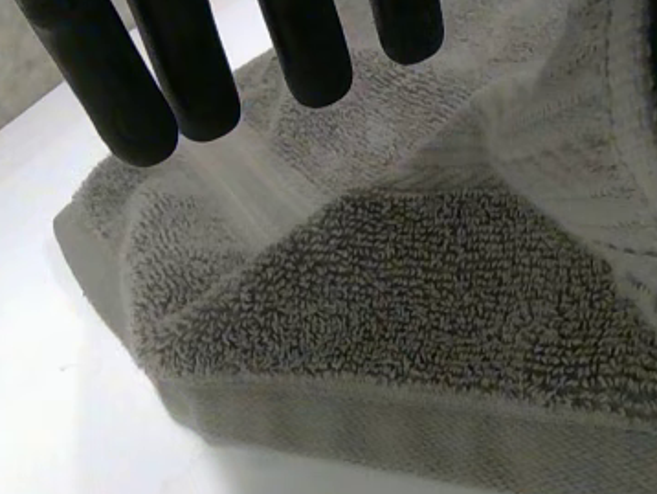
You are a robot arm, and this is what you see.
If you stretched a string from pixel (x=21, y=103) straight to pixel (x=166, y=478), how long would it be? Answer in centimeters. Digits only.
53.9

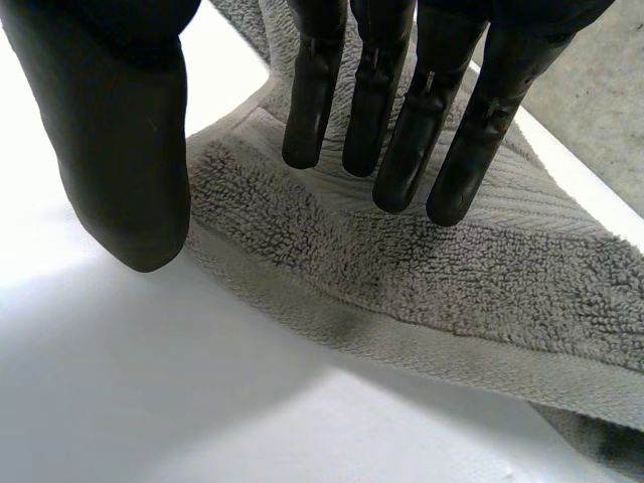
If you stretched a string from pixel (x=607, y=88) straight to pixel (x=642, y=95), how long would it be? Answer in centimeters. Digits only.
4.0

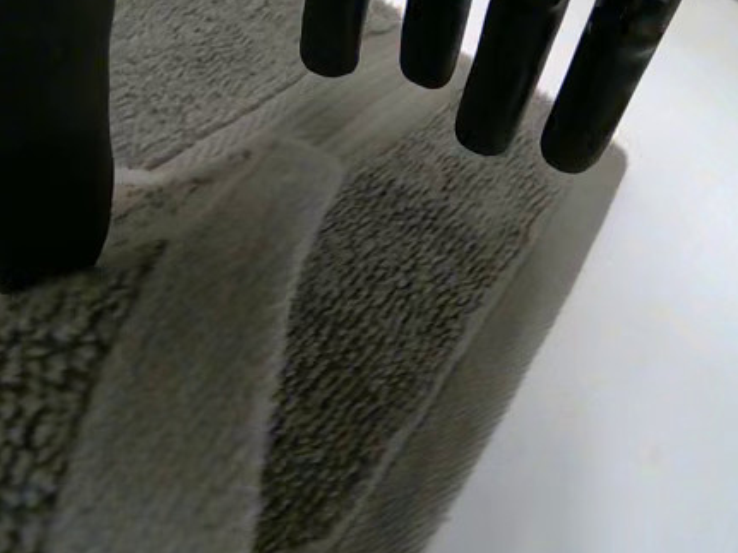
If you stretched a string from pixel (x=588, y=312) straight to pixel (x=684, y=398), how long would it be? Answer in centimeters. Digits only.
3.3

